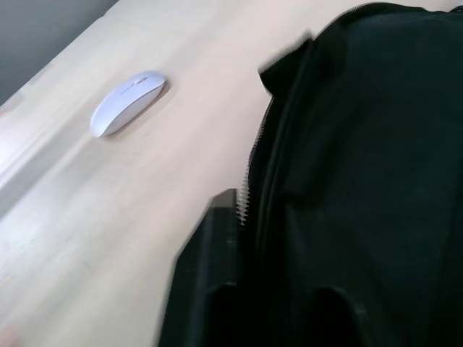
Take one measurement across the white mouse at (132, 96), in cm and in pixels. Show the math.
Physical size ~ 10.5 cm
Edges: (91, 131), (160, 73)
Apparent size = sqrt((160 - 91)**2 + (131 - 73)**2) = 90 px
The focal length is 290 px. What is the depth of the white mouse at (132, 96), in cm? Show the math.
Distance = focal length * physical size / apparent size = 290 * 10.5 / 90 = 33.8 cm
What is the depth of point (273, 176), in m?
0.082
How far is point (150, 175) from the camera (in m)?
0.253
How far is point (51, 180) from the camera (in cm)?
31.2
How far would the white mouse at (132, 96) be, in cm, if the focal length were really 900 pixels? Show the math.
Distance = focal length * physical size / apparent size = 900 * 10.5 / 90 = 105.0 cm
